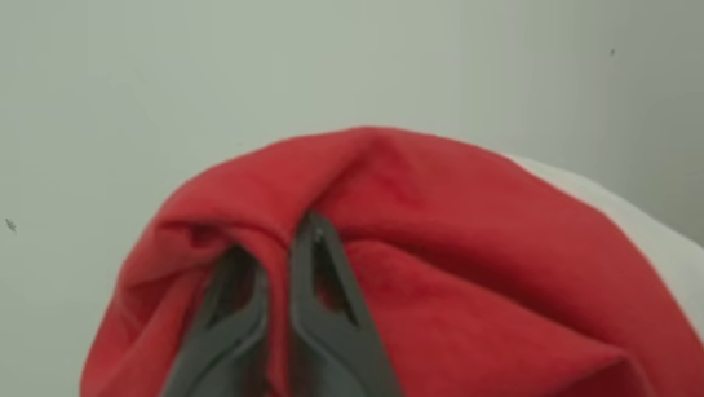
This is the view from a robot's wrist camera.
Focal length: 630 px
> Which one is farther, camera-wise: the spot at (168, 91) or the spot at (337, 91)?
The spot at (337, 91)
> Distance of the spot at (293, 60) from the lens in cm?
46.4cm
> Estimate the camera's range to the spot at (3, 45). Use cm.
35.4cm
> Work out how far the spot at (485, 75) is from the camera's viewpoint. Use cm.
56.7cm
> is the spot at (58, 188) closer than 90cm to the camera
Yes
